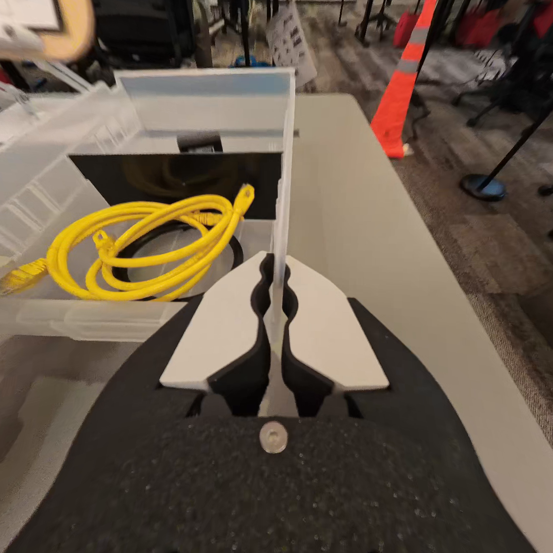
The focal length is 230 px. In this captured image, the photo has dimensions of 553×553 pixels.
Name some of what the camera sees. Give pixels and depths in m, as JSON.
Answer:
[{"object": "patterned grey carpet", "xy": [493, 254], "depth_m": 1.150}]

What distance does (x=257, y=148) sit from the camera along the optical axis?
0.315m

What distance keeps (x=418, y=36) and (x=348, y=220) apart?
164.1cm

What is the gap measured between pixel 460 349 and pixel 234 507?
23.3 cm

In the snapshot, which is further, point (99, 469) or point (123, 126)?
point (123, 126)

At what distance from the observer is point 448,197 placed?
1385mm

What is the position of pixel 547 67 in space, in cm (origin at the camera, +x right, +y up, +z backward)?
(183.8, 141.3, -157.1)

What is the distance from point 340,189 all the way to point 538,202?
1.827 meters

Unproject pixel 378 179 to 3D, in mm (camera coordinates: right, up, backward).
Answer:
(147, 140, -336)

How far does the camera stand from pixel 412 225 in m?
0.284

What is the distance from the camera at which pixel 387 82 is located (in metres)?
2.380

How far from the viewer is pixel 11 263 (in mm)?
155

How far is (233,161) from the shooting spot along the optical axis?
0.671 ft

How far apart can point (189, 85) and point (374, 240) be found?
28.0cm

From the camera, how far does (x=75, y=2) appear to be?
9.96 inches

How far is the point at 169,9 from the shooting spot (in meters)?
1.158

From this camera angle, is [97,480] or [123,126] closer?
[97,480]

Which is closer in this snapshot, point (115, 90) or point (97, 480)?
point (97, 480)
